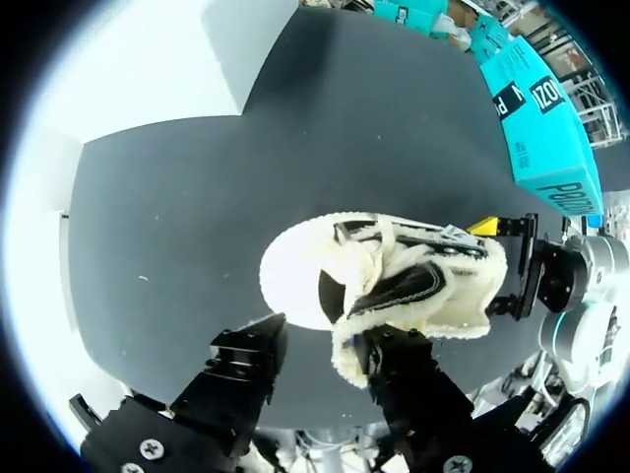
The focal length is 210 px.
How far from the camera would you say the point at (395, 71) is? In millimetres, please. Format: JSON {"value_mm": 198}
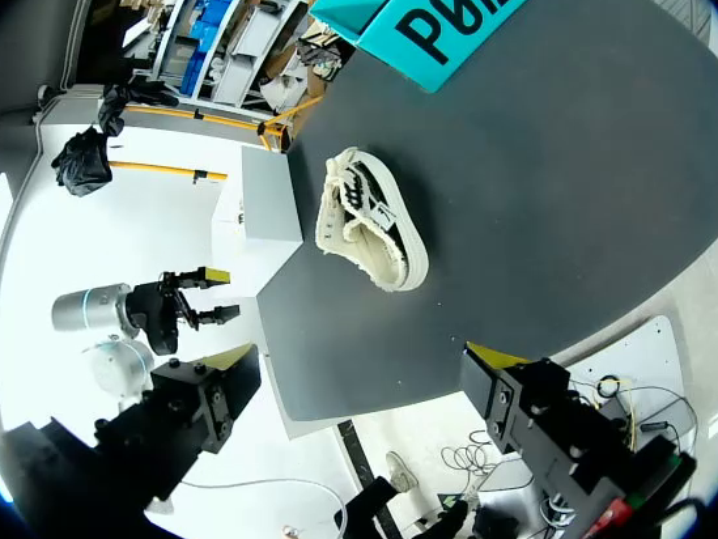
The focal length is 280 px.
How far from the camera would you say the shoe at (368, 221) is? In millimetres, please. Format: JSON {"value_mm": 338}
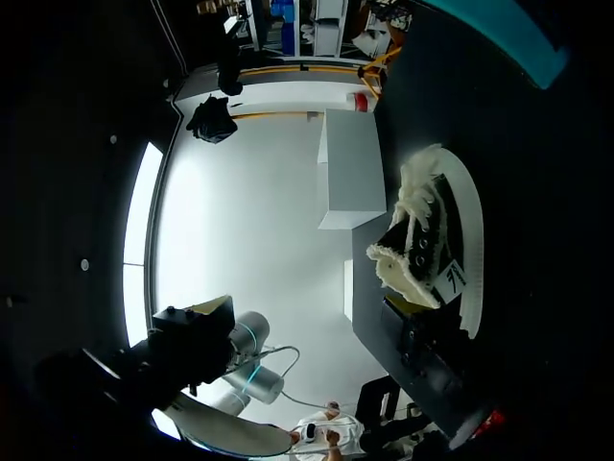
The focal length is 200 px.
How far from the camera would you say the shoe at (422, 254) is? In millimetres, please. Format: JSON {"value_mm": 168}
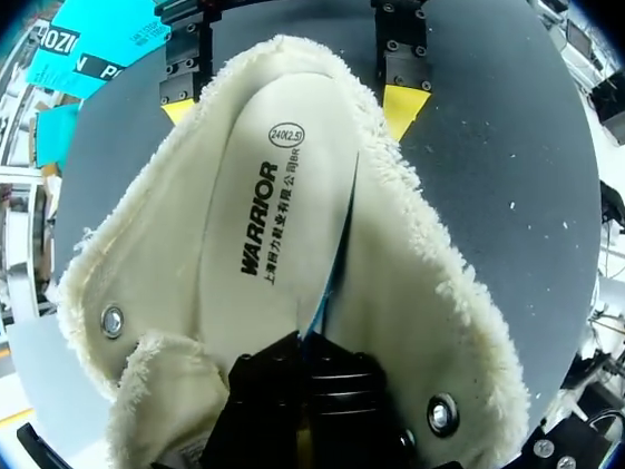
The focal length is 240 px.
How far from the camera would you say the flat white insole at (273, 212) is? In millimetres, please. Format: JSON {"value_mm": 94}
